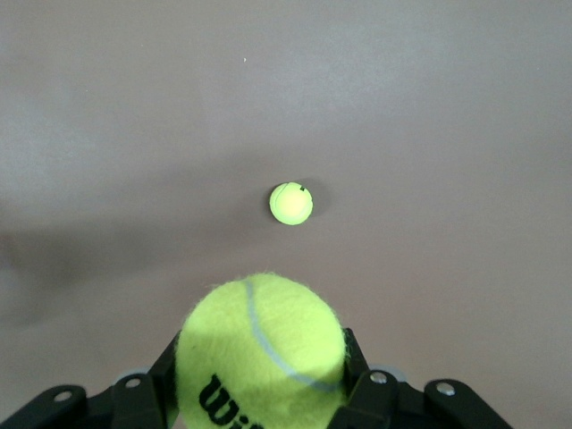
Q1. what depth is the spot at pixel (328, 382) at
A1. Approximately 11.2 centimeters.

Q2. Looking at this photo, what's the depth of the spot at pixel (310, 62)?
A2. I'd estimate 52.9 centimeters.

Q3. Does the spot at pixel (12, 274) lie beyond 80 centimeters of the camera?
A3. no

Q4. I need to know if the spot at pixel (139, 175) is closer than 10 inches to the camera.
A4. no

